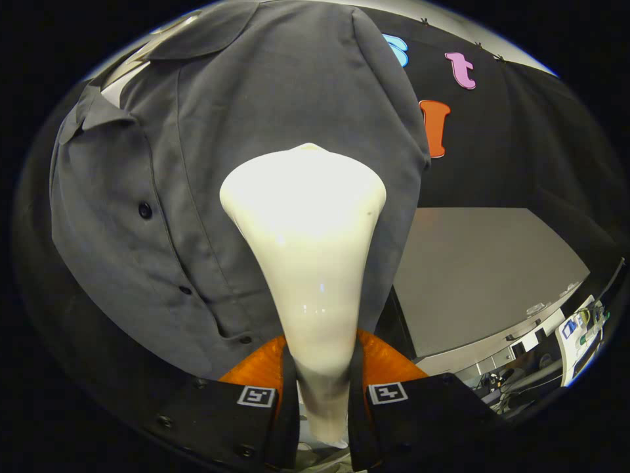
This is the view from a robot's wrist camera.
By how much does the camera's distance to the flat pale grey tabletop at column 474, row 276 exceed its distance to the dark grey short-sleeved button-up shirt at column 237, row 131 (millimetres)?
by 126 millimeters
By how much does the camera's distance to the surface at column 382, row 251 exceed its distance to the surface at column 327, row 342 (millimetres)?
by 70 millimeters
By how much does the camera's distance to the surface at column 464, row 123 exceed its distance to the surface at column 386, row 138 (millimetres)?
by 564 millimeters
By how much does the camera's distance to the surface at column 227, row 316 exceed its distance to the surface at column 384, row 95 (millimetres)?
by 87 millimeters
